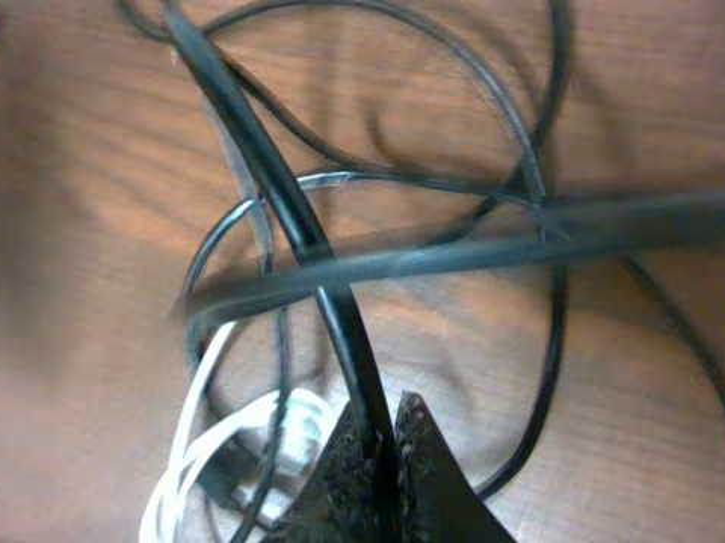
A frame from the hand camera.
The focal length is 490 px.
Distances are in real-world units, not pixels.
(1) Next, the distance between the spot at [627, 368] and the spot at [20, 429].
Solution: about 252 mm
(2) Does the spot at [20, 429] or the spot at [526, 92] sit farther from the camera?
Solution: the spot at [20, 429]
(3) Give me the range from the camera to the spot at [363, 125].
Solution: about 186 mm
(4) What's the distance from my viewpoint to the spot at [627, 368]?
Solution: about 151 mm
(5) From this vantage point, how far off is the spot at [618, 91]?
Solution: about 160 mm
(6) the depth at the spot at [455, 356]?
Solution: about 167 mm
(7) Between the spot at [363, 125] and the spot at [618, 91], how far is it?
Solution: about 89 mm
